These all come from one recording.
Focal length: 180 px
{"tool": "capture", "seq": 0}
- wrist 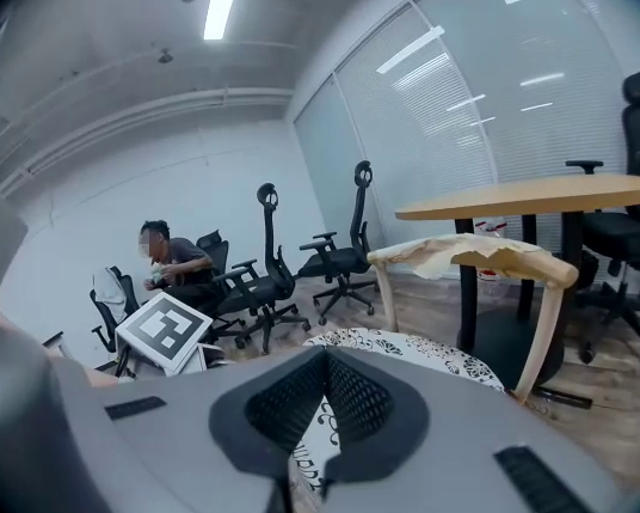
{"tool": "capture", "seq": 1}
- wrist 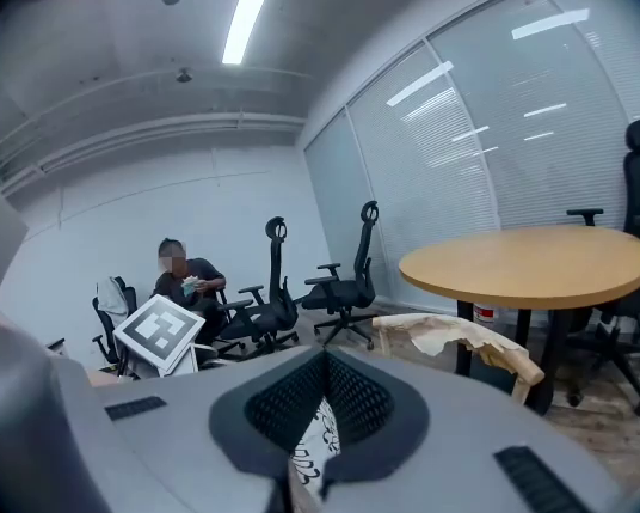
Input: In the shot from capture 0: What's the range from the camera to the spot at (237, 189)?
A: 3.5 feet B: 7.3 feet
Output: B
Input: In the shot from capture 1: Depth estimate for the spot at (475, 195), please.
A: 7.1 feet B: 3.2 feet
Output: B
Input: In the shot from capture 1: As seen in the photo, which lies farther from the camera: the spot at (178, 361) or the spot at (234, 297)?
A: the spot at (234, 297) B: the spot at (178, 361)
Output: A
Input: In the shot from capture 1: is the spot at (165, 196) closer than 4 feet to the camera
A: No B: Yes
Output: A
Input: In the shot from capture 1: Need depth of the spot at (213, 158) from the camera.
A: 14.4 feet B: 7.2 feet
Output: B
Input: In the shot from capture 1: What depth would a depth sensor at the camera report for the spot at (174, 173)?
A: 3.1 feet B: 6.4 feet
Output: B
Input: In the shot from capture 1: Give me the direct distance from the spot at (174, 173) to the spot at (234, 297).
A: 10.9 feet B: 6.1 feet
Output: B
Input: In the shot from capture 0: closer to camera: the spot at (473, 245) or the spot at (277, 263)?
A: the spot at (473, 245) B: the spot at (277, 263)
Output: A
